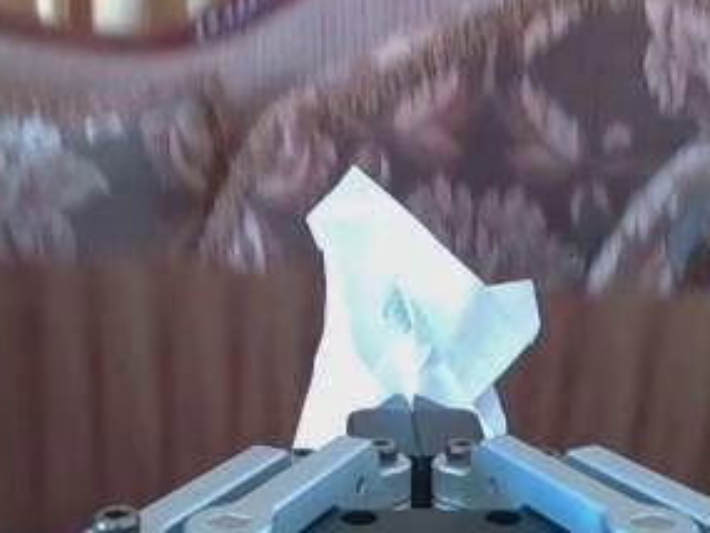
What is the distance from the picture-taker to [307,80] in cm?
146.8

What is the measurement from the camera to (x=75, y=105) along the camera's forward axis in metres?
1.410

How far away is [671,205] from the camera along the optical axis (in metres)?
1.005

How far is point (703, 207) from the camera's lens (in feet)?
3.195

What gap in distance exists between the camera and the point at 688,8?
1.240 m

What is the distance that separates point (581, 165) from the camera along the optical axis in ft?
4.165

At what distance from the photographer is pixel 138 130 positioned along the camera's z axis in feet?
4.465

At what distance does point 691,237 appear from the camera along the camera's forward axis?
0.967m

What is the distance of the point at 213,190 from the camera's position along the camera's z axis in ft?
4.551

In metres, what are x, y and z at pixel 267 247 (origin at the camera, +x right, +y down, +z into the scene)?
(-0.115, -0.026, 1.295)

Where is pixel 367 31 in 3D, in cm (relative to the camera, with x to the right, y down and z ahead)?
(1.9, -35.8, 145.9)

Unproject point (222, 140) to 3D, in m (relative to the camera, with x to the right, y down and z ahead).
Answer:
(-0.189, -0.182, 1.394)
